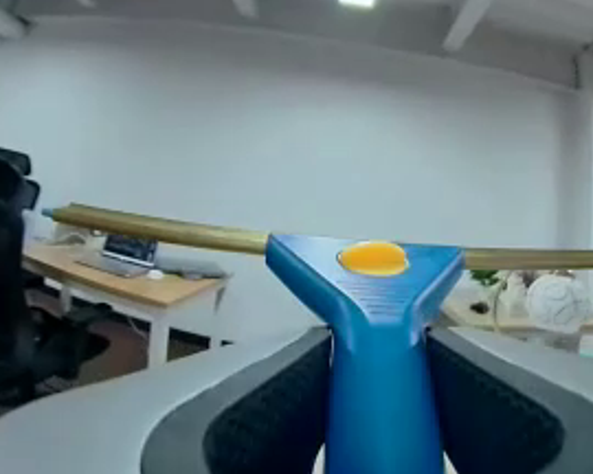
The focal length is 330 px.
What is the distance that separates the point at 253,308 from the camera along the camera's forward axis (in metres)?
2.812

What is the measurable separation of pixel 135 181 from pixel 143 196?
15.9 cm

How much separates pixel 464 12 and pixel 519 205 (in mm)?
1685

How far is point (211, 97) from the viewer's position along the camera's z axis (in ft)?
8.791

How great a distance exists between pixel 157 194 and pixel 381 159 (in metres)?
1.896

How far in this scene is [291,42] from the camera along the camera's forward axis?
8.307ft

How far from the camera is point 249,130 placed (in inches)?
104.71

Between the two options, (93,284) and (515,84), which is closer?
(93,284)

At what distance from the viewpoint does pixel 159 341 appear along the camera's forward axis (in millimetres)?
1441

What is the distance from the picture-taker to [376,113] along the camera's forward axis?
249.4cm

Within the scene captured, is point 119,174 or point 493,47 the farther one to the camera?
point 119,174

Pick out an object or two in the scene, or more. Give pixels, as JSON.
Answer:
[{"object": "blade", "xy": [231, 238]}]

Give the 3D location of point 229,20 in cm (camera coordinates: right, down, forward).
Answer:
(-67.4, -182.5, 254.7)

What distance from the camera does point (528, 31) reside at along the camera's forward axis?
6.874 ft

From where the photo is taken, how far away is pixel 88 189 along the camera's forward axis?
2.935 meters

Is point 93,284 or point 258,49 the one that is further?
point 258,49

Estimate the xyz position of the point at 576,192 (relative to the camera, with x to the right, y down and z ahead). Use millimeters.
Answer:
(2482, -298, 2284)

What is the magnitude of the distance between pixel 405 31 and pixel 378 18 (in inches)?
10.21
